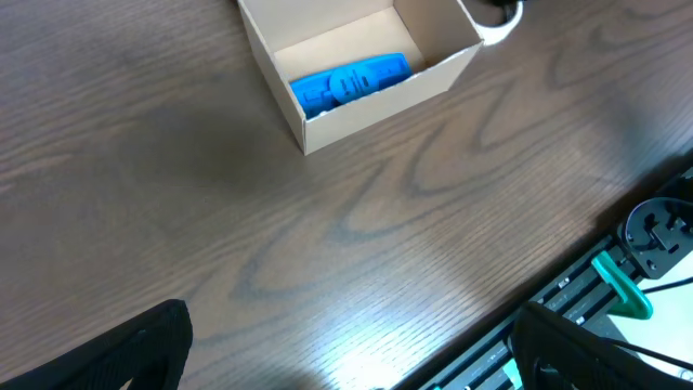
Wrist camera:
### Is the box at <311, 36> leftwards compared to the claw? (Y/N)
Y

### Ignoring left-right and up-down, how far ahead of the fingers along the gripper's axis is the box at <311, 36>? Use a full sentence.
In the gripper's forward direction, the gap from the tips to the box at <311, 36> measures 38.8 centimeters.

